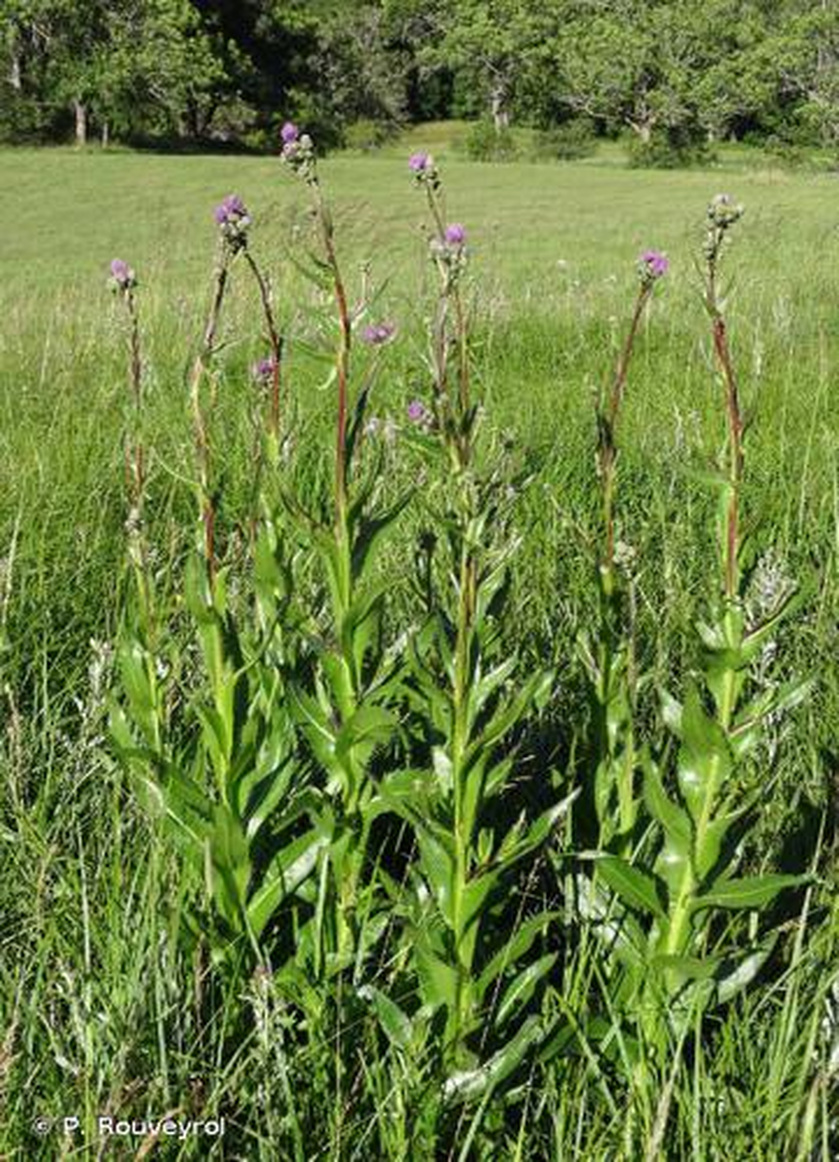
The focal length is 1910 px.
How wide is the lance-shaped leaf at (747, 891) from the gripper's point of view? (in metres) 0.036 m
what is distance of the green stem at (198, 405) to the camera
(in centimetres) 229.8 cm
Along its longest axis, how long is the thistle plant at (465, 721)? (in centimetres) 111.9 cm
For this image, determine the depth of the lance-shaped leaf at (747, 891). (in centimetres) 224.3 cm
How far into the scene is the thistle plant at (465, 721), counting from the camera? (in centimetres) 224.4 cm
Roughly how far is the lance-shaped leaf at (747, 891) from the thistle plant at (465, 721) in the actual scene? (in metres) 0.386 m
